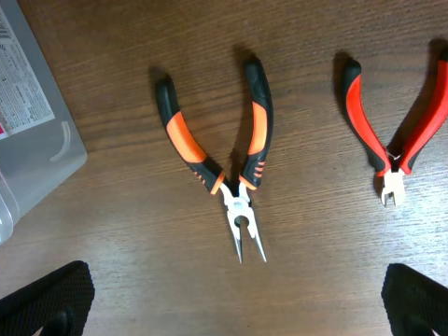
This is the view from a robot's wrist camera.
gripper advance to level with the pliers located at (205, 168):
13.0 cm.
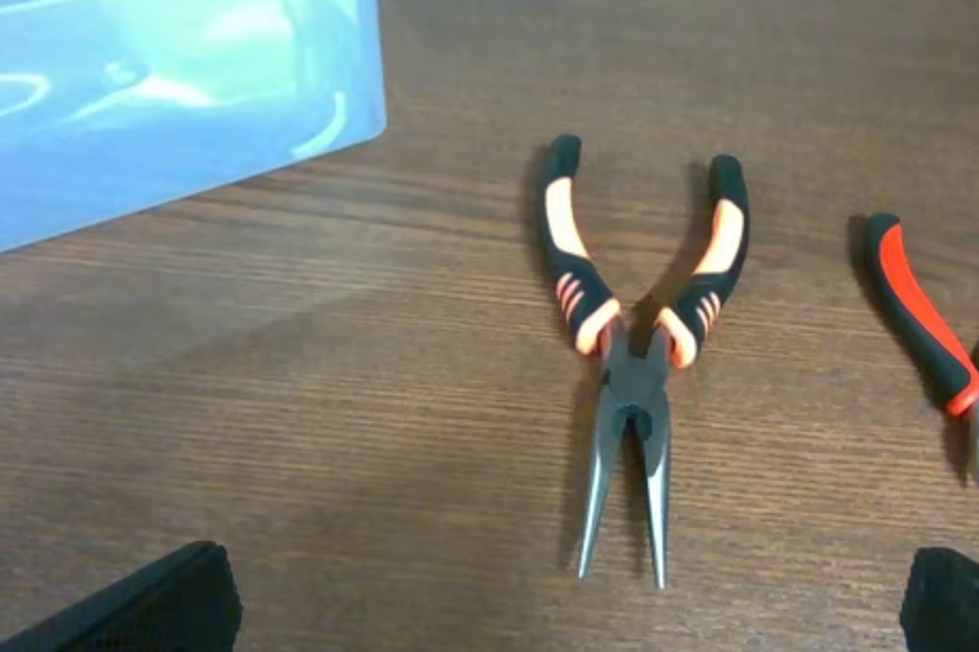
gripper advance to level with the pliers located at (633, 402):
10.7 cm.
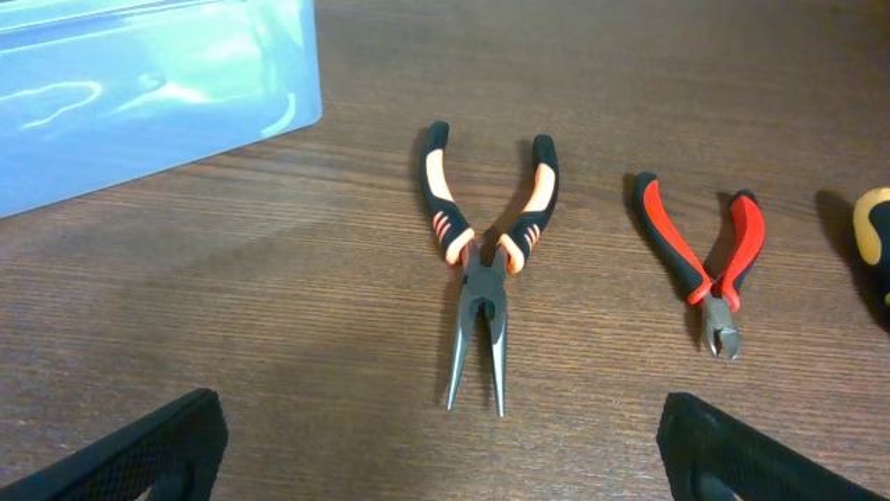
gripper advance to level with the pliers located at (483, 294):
10.8 cm.
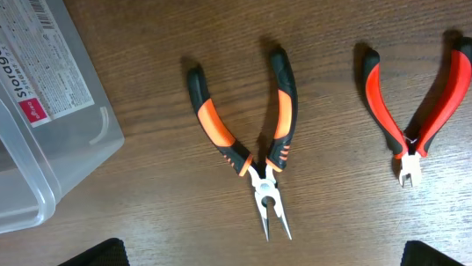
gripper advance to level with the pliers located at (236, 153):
13.0 cm.
